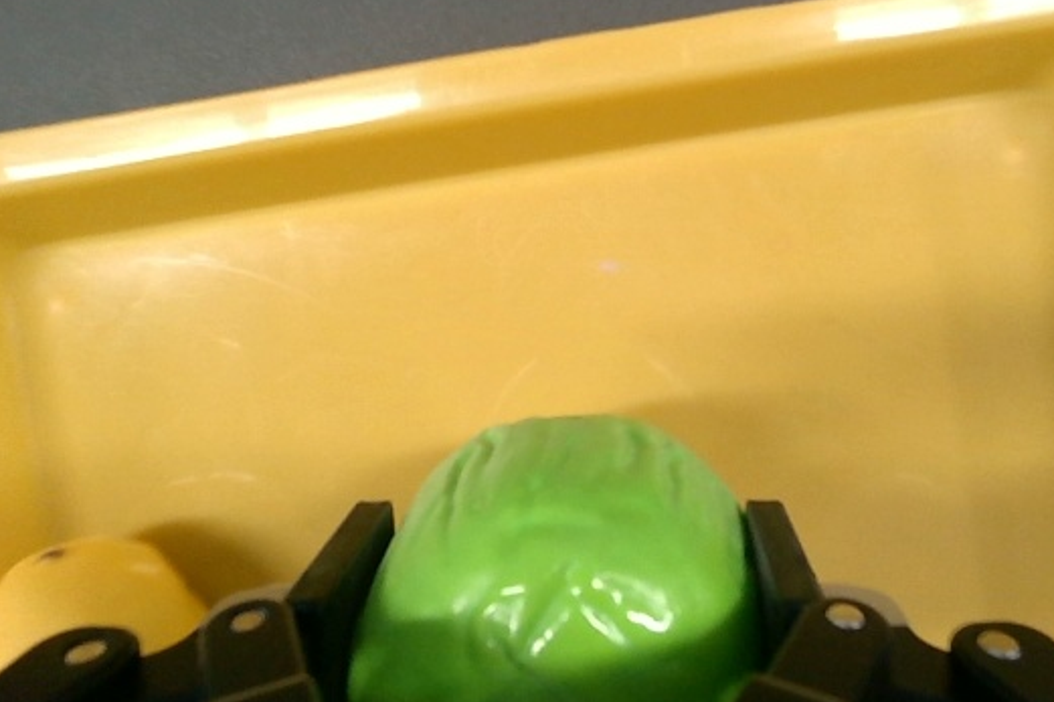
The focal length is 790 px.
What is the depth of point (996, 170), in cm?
20.9
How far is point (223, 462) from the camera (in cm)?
21.2
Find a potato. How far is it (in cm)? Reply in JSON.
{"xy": [65, 589], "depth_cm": 17.5}
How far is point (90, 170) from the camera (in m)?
0.187
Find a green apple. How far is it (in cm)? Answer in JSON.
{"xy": [551, 581], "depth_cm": 11.7}
